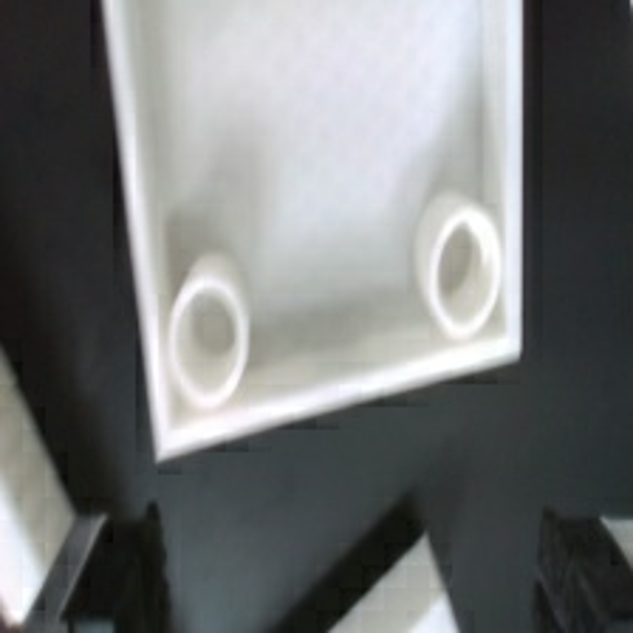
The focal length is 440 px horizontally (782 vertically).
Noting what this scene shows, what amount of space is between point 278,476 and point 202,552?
0.150ft

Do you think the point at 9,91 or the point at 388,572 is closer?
the point at 9,91

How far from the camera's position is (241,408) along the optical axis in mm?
195

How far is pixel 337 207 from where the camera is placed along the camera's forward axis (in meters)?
0.214

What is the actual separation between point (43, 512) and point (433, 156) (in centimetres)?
20.1

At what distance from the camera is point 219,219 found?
0.208 m

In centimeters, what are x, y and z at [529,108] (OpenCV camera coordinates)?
(10.3, -5.6, 22.1)

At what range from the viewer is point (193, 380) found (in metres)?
0.194

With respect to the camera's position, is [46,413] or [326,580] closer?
[46,413]

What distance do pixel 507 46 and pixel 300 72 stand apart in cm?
8.9

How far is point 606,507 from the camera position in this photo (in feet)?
0.858

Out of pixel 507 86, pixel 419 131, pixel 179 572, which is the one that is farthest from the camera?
pixel 179 572

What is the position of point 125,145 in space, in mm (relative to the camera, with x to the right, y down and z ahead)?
(-76, -36, 174)

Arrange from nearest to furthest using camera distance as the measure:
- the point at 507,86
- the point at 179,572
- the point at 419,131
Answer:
1. the point at 507,86
2. the point at 419,131
3. the point at 179,572

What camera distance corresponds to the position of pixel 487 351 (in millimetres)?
204

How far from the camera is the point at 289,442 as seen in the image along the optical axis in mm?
231

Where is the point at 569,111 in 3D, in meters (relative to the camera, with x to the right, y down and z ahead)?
(0.124, -0.056, 0.224)

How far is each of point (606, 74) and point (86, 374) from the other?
0.269 meters

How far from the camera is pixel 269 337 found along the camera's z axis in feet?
0.719

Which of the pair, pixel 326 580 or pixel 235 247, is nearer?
pixel 235 247

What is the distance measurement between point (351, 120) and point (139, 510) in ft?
0.498

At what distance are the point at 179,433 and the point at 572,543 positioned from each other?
0.513 ft

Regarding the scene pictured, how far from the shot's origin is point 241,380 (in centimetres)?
21.4
